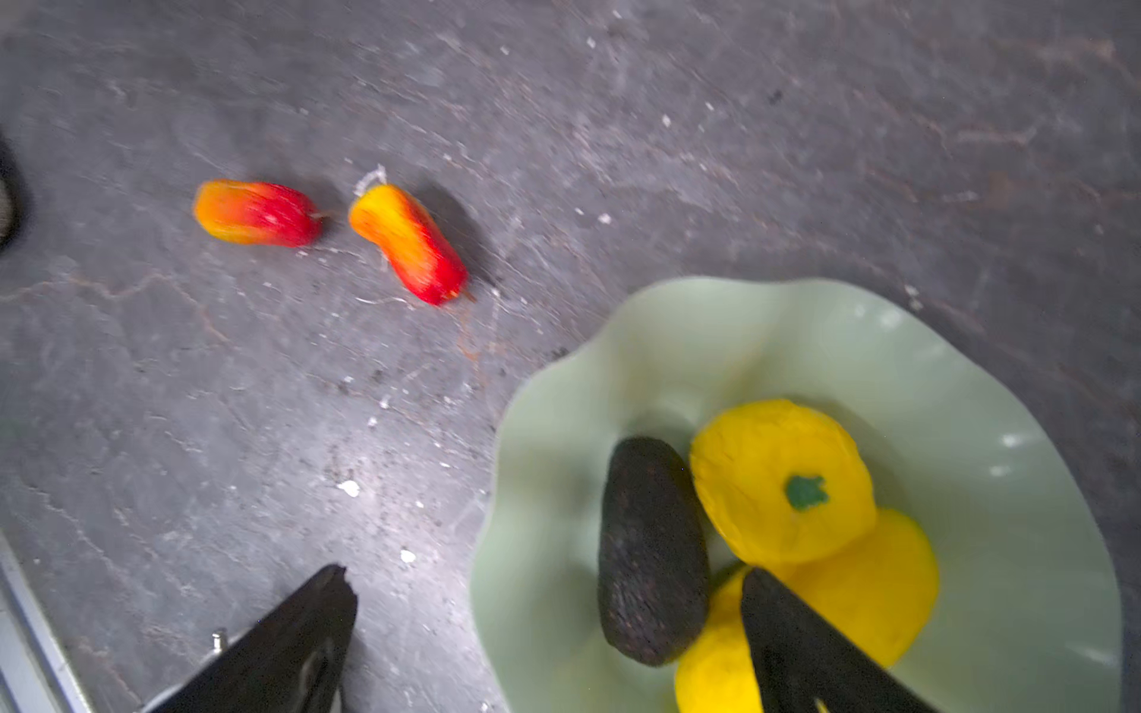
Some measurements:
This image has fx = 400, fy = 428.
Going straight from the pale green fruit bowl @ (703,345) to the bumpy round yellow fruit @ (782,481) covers 60 mm.
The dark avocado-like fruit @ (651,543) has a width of 44 mm.
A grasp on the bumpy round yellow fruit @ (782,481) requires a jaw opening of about 63 mm.
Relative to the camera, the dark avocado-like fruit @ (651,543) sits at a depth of 162 mm.
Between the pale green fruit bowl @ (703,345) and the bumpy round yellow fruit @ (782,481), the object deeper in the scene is the pale green fruit bowl.
